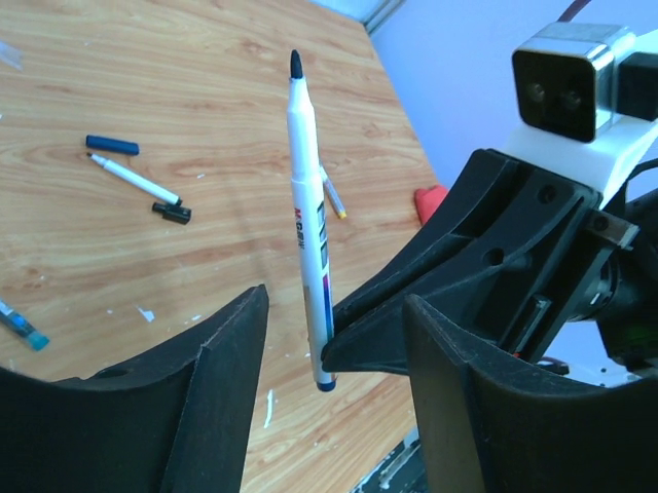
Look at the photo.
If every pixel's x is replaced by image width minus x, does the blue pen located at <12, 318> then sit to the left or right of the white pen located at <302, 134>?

right

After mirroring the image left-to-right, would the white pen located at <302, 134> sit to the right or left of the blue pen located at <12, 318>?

left

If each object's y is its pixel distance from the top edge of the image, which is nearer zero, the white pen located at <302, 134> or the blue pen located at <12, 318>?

the white pen

